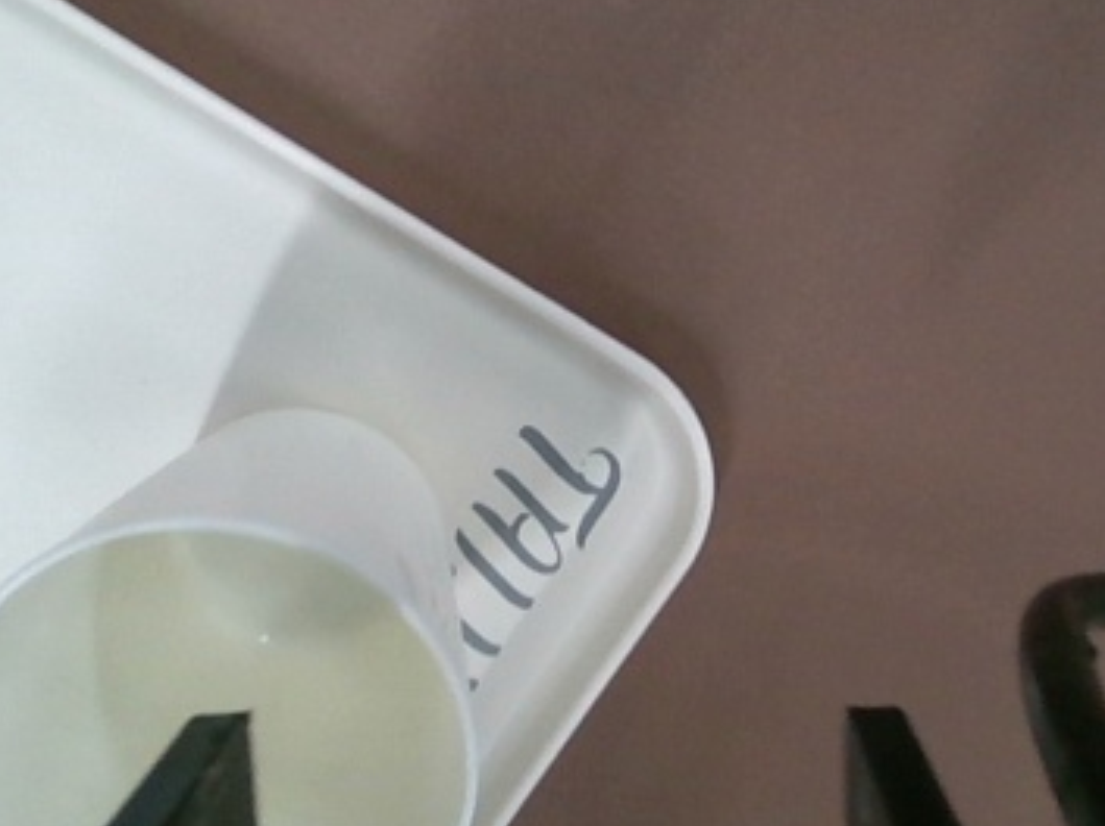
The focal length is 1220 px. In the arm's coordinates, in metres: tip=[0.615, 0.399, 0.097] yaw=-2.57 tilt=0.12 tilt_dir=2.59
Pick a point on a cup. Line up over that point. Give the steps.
Cup: at (267, 580)
Going straight down, the gripper lands at: (547, 493)
Offset right in the image ~ -0.058 m
Offset up in the image ~ -0.015 m
Image right, in the arm's axes = (cos(yaw), sin(yaw)) = (cos(-2.57), sin(-2.57)) = (-0.841, -0.541)
Image up, in the arm's axes = (-sin(yaw), cos(yaw)) = (0.541, -0.841)
Move = offset right * image right + offset up * image up = -0.058 * (-0.841, -0.541) + (-0.015) * (0.541, -0.841) = (0.041, 0.044) m
New position = tip + move = (0.615, 0.399) + (0.041, 0.044) = (0.656, 0.443) m
Distance to move = sqrt(0.041**2 + 0.044**2) = 0.060 m
Lined up already (within 0.02 m)? 0.060 >= 0.02, so no
